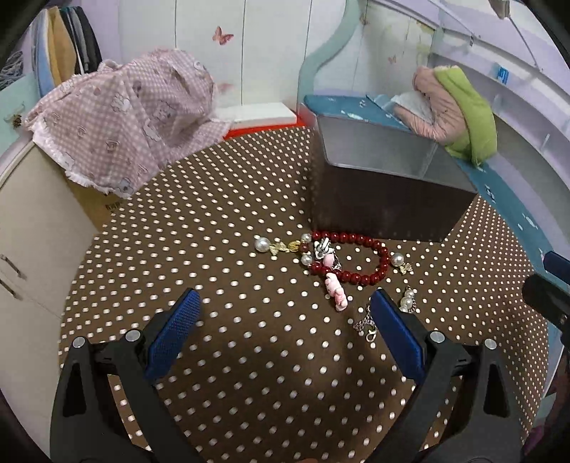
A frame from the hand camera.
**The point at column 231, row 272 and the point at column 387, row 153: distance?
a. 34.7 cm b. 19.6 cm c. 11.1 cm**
b. 19.6 cm

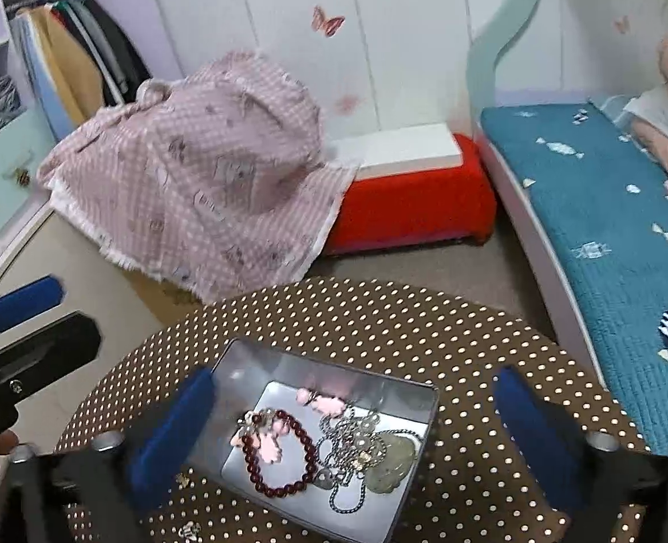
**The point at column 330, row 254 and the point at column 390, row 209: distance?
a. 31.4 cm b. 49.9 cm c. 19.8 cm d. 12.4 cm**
a. 31.4 cm

